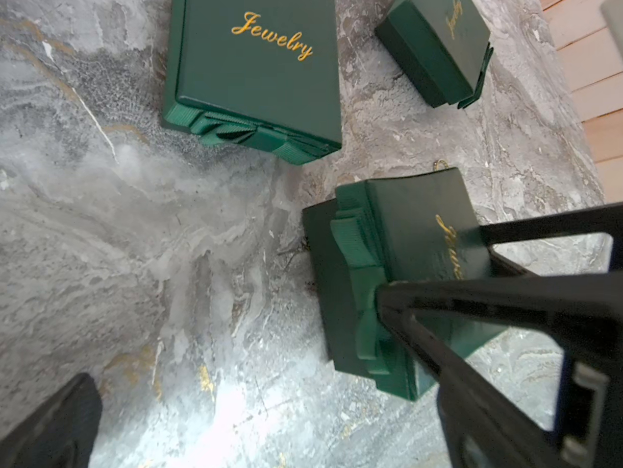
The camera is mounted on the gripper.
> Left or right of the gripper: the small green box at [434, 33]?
Right.
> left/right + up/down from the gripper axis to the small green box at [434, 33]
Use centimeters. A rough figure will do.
Right 12 cm / up 7 cm.
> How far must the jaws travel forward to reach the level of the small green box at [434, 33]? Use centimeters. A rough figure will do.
20 cm.
